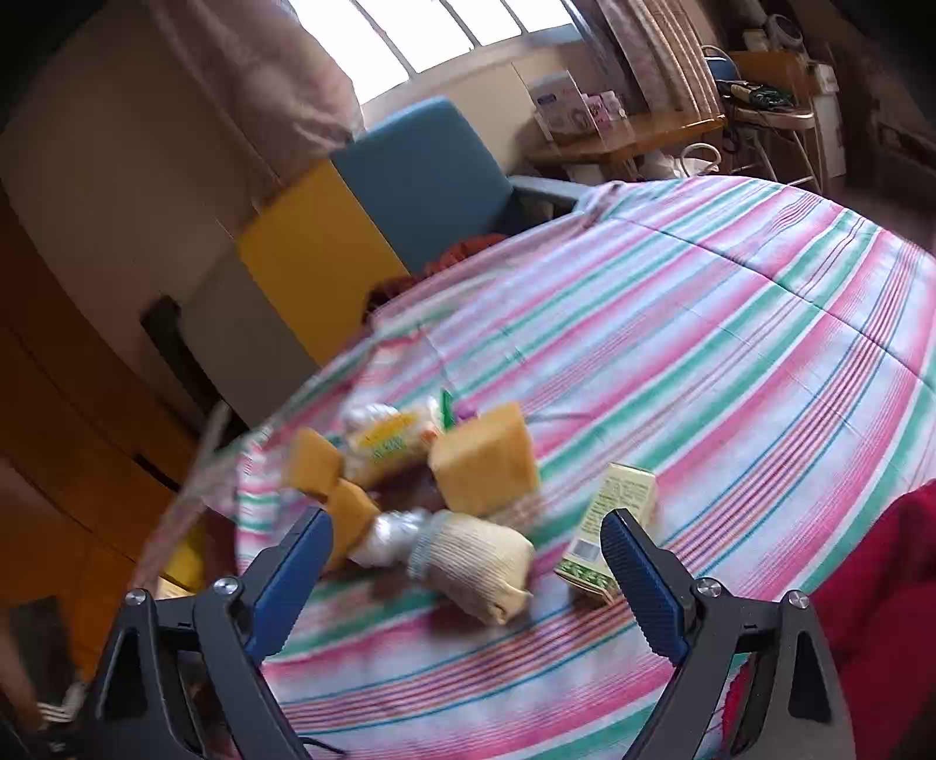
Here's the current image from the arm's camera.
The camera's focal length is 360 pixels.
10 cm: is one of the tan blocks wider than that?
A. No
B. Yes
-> A
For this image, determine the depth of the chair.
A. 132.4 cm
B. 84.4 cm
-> B
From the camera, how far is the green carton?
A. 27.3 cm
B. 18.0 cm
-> B
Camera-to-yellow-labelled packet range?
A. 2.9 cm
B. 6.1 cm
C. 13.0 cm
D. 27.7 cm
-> D
